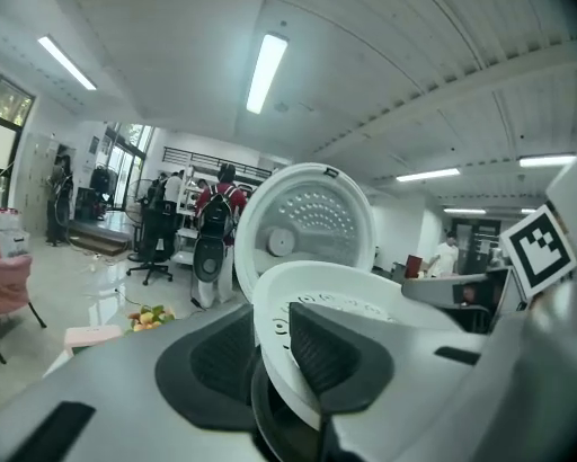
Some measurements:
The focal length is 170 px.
> Are the camera and the surface at (394, 265) separated by more than 200 centimeters? (yes/no)
Yes.
> please estimate depth for the surface at (152, 237)
176 centimeters.
> The surface at (118, 250) is how far from the camera?
218 centimeters.
> Estimate, in the real 3D scene, the distance from the surface at (152, 237) to the surface at (179, 97).
230 centimeters.
